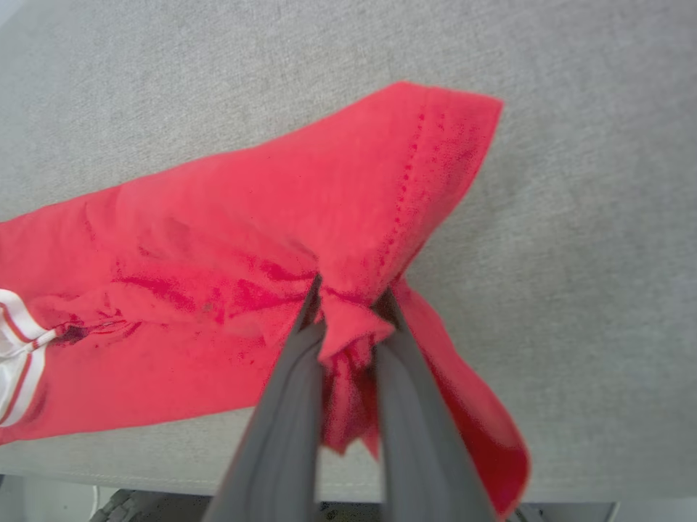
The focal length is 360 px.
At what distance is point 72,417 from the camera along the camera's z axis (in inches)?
9.42

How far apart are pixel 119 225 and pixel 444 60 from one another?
19.9 centimetres

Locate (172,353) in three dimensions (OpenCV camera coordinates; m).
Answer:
(-0.103, 0.054, 0.206)

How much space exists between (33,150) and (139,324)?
0.19 m

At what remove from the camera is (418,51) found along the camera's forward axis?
164 mm

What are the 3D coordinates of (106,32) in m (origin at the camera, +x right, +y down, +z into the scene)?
(-0.186, -0.175, 0.259)

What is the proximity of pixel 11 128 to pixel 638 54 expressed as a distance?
0.45m

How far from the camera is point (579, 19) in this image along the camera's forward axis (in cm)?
14.1

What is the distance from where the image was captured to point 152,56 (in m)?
0.23

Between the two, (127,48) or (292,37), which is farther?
(127,48)

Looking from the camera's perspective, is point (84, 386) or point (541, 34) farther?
point (84, 386)

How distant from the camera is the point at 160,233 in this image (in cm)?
18.7

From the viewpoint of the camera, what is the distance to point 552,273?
5.57 inches

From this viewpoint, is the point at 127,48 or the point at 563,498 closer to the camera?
the point at 563,498

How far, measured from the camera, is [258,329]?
7.02 inches

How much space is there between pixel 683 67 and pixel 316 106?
0.15m

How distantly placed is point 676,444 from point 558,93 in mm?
143

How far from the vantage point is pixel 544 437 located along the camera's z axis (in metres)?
0.14

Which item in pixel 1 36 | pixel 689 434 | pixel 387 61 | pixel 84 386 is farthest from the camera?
pixel 1 36

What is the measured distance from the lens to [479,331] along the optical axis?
0.15 metres

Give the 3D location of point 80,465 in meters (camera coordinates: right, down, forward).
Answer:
(-0.195, 0.150, 0.248)

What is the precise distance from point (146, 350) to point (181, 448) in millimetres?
63

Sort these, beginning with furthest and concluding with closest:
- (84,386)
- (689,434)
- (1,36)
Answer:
(1,36), (84,386), (689,434)
